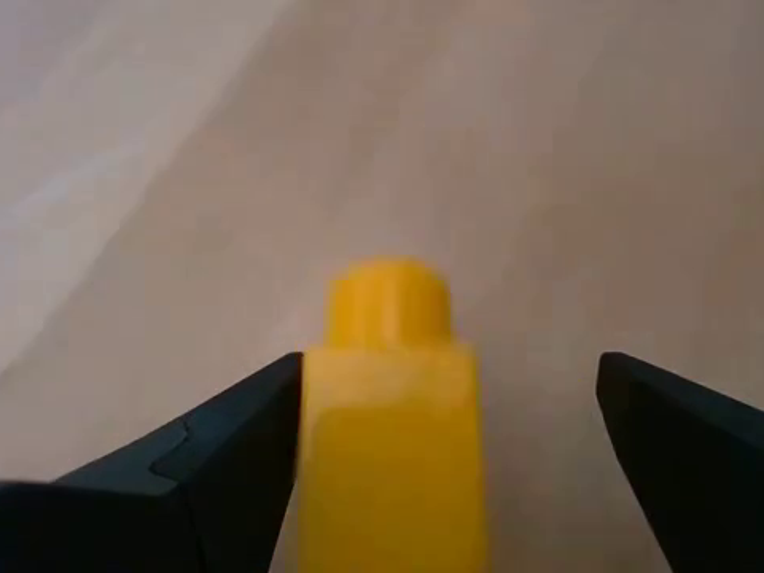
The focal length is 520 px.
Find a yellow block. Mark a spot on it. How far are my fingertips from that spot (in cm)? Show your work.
Where the fingertips would meet: at (451, 382), depth ≈ 11.0 cm
Yellow block: at (387, 420), depth ≈ 9.1 cm
Forward = object depth - fingertip depth = 9.1 - 11.0 = -1.9 cm
Right of the fingertips ≈ -1.3 cm
Down from the fingertips ≈ 0.4 cm
Total distance = √(forward² + right² + down²) = √((-1.9)² + (-1.3)² + 0.4²) = 2.3 cm
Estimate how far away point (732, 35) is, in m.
0.162
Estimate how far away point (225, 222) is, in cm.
13.0
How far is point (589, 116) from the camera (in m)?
0.148
